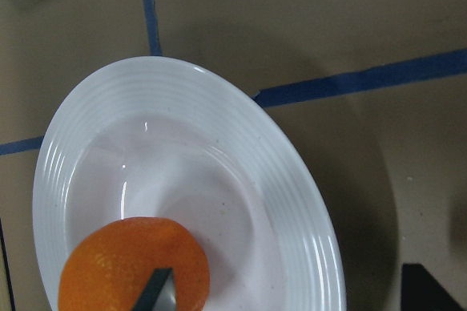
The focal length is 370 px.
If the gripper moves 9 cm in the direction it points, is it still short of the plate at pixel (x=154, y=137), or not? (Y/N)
N
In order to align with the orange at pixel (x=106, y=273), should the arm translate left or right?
left
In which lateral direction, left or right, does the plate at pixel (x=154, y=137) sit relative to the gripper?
left
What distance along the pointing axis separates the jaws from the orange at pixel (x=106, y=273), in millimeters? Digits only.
12
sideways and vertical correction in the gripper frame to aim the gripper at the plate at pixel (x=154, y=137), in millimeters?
72 to the left and 53 up
